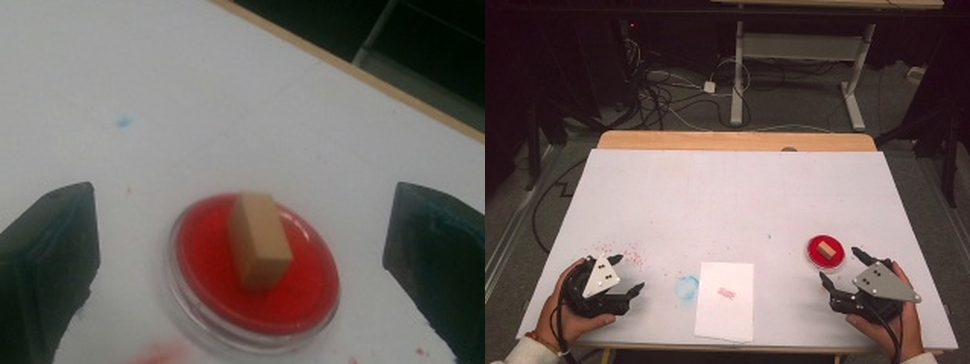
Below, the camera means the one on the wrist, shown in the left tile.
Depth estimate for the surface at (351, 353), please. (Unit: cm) Somewhere near 17.5 centimeters.
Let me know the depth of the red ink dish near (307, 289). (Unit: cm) About 17.3 centimeters from the camera.
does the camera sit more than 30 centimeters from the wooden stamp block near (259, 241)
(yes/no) no
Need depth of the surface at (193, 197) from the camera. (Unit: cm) Looks like 21.3 centimeters.
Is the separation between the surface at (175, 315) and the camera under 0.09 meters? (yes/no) no
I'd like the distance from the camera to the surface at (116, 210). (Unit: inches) I'd estimate 7.4 inches.
